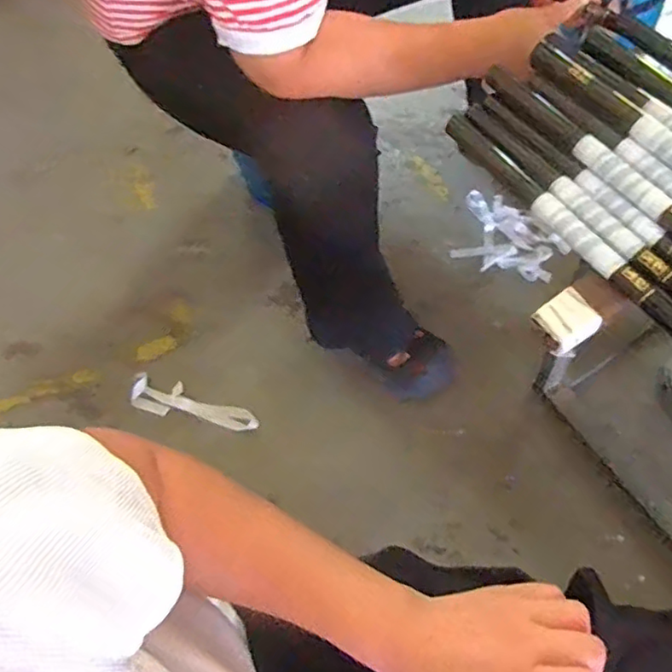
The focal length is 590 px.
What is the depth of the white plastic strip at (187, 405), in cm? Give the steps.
Edges: (131, 389), (259, 421)
Physical size ≈ 22.3 cm
Apparent size = √((259 − 131)² + (421 − 389)²) = 132 px
Distance = focal length × physical size / apparent size = 590 × 22.3 / 132 = 99.7 cm
